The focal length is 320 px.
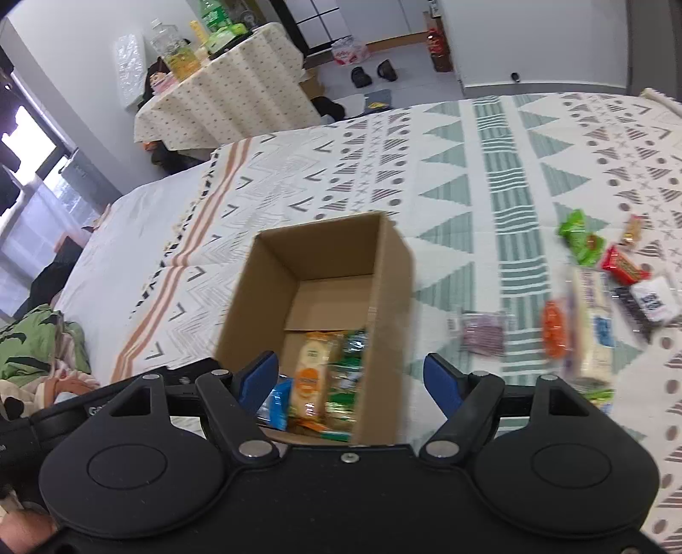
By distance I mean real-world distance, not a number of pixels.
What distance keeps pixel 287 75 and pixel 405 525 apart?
103.2cm

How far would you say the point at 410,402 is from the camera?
27.6 centimetres

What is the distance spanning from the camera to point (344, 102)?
171.0 centimetres

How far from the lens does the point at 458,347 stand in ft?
0.943

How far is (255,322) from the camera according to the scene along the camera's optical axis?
323 mm

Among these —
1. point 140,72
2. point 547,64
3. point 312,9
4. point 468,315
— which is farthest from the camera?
point 312,9

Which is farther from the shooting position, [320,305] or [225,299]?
[225,299]

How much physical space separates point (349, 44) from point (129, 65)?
1641 mm

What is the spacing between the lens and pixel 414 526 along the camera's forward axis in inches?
1.46

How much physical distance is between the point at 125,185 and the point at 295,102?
1236mm

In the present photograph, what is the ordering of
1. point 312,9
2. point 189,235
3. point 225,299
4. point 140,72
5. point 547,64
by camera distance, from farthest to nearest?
point 312,9, point 140,72, point 547,64, point 189,235, point 225,299

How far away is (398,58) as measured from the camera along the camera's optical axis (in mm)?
1899

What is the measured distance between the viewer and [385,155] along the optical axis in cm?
51.4

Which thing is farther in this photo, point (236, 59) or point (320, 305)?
point (236, 59)

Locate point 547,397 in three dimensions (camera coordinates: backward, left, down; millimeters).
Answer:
(-70, -54, 32)

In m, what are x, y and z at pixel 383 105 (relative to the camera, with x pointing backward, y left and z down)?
(-1.528, -0.182, -0.941)

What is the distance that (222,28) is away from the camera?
67.9cm

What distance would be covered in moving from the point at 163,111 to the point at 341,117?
1.071m

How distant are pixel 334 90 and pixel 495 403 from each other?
225.8 cm

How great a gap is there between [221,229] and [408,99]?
53.76 inches

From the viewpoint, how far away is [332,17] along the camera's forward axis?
2.293 m

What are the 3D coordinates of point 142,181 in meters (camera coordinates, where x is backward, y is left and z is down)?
(-1.400, 1.123, -0.535)

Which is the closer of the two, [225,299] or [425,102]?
[225,299]
